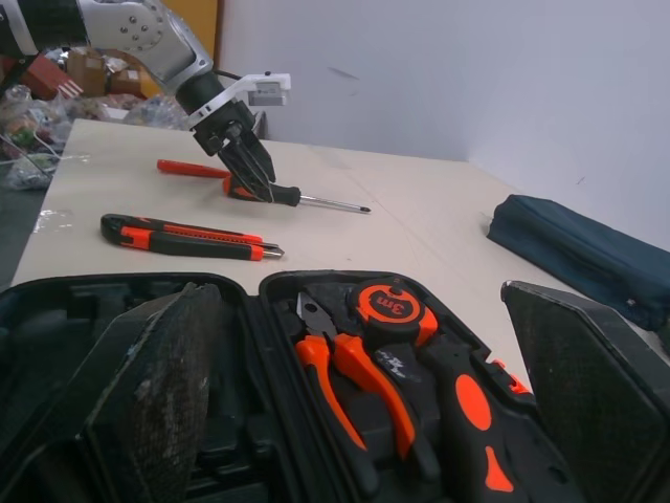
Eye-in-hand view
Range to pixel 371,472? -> approx. 18 centimetres
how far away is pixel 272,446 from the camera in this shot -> approx. 19 centimetres
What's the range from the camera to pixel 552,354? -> approx. 8 centimetres
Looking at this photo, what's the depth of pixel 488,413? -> approx. 22 centimetres
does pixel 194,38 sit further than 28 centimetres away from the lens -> yes
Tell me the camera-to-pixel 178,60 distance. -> approx. 39 centimetres
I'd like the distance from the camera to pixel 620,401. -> approx. 6 centimetres
